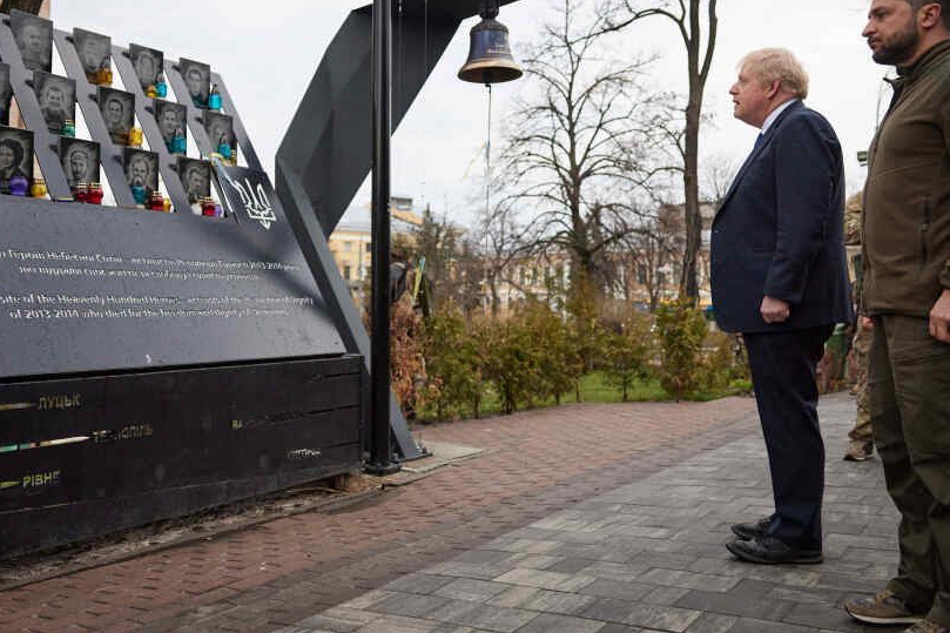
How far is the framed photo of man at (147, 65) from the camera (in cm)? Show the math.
Edge pixels: (145, 46), (145, 92)
Actual span ≈ 33.1 cm
Span in the image = 92 − 46 = 46 px
Focal length ≈ 900 px
Distance = focal length × actual span ÷ span in the image = 900 × 33.1 ÷ 46 = 647.6 cm
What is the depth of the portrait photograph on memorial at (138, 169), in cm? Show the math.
Edge pixels: (148, 150), (148, 190)
Actual span ≈ 26.5 cm
Span in the image = 190 − 150 = 40 px
Distance = focal length × actual span ÷ span in the image = 900 × 26.5 ÷ 40 = 596.2 cm
